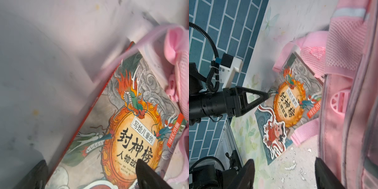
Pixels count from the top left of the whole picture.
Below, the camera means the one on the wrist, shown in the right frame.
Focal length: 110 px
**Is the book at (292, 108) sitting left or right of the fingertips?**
Easy: right.

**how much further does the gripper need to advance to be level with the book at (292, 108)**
That'd be 0.157 m.

